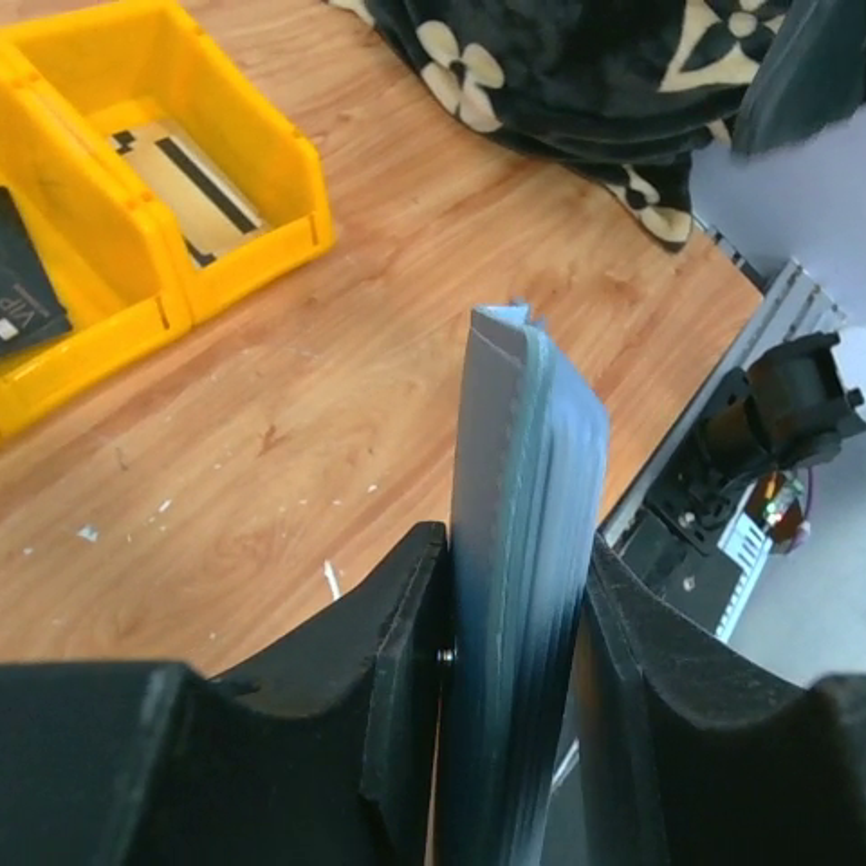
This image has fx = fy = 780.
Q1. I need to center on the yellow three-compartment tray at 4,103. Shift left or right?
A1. left

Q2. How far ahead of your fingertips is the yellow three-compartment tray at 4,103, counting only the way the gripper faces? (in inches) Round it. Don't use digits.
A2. thirteen inches

